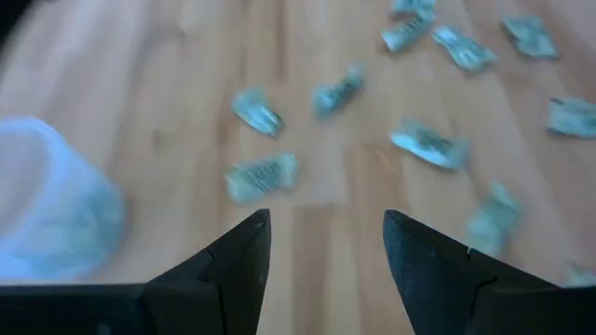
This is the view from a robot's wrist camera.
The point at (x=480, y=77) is 0.00 metres above the table.
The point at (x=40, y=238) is 0.07 metres above the table.
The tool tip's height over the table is 0.11 metres.
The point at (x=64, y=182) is 0.08 metres above the table.
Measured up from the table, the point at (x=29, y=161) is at 0.06 metres.
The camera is 0.21 metres above the table.
